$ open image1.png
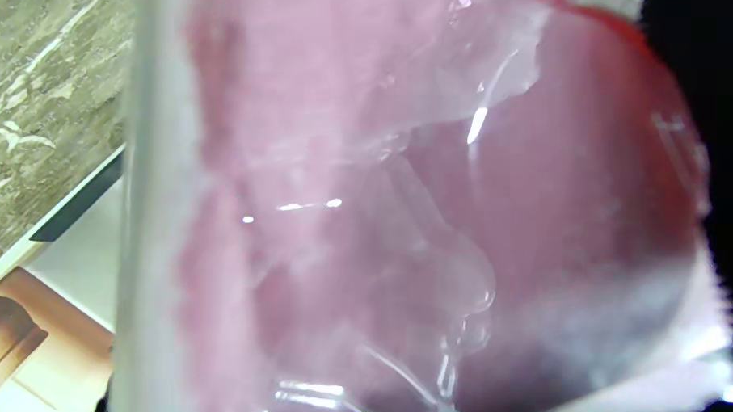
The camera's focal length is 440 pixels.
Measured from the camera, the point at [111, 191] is 20 inches away.
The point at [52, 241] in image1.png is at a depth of 19 inches.
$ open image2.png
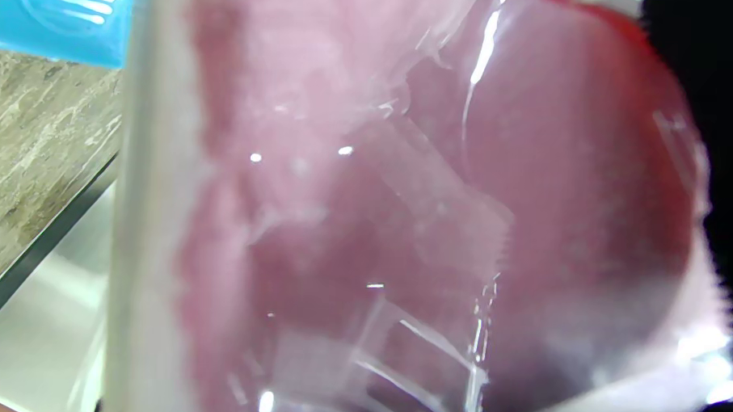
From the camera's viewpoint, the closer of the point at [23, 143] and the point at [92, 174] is the point at [23, 143].
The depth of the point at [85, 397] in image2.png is 20 inches.
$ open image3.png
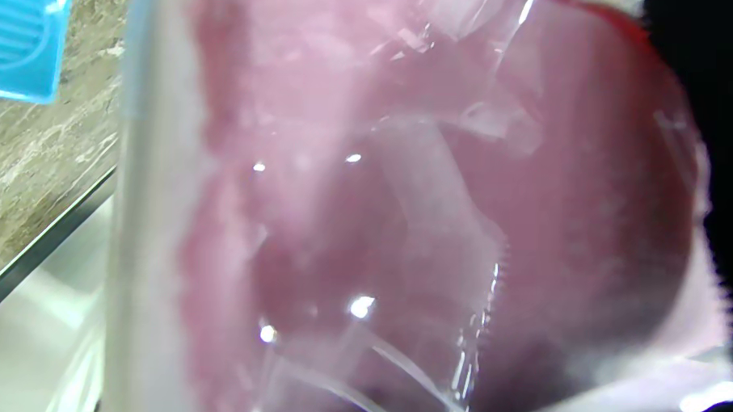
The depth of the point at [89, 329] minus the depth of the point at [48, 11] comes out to 17 inches.
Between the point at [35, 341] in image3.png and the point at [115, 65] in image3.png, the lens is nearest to the point at [115, 65] in image3.png.
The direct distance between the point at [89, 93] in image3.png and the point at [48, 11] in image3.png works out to 10 inches.
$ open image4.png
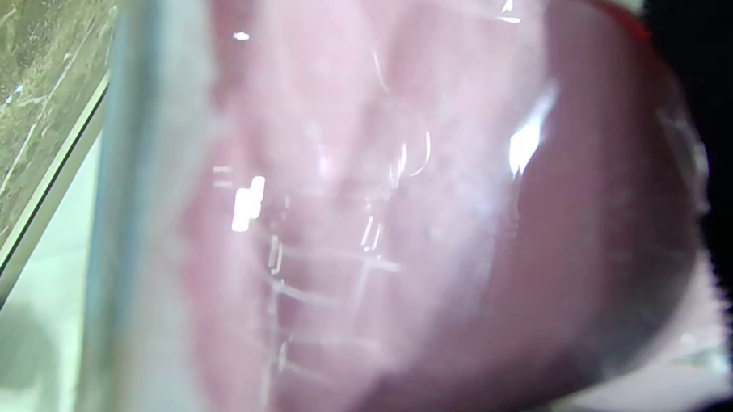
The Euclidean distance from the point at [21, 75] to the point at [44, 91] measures 2 inches.
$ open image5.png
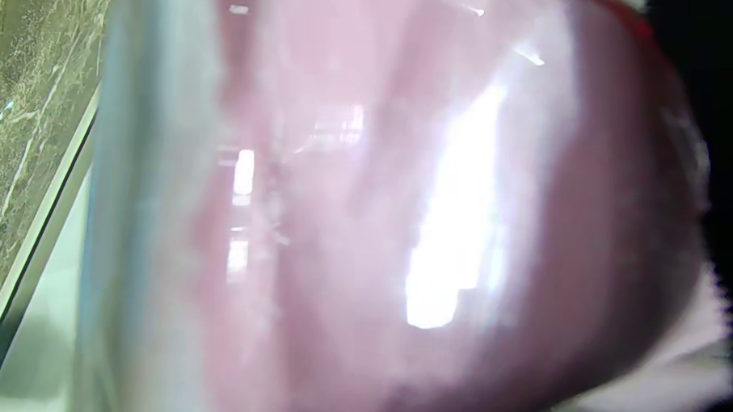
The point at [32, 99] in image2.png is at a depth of 11 inches.
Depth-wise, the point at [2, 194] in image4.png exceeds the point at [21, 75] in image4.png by 2 inches.
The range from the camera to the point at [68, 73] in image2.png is 11 inches.
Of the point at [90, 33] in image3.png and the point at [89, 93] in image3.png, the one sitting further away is the point at [89, 93] in image3.png.
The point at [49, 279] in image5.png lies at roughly 21 inches from the camera.
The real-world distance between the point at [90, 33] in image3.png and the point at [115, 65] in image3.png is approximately 2 inches.
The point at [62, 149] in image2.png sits 14 inches from the camera.
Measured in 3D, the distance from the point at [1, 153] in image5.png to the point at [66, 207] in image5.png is 8 inches.
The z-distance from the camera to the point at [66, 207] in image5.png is 22 inches.
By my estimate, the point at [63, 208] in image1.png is 17 inches from the camera.
